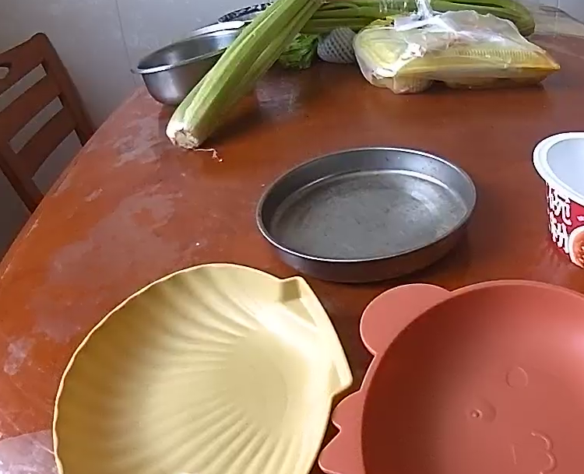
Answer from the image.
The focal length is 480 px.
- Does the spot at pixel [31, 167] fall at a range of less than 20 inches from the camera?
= no
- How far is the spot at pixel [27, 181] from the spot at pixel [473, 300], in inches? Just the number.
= 43.0
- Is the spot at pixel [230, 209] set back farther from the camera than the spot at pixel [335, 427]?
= yes
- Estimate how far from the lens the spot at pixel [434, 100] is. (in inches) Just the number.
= 18.7
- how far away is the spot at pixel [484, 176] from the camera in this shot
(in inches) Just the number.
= 13.3
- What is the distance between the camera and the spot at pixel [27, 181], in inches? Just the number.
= 39.7
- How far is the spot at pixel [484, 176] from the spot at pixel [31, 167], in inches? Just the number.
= 41.7
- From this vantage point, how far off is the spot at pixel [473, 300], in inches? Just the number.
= 8.1
